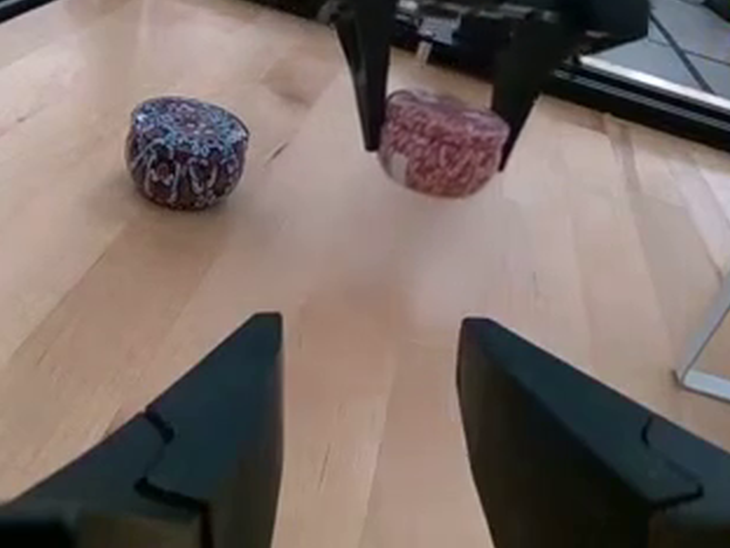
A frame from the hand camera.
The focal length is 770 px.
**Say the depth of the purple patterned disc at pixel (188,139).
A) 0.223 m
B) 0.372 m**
B

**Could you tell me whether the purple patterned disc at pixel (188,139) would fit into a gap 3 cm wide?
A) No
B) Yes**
A

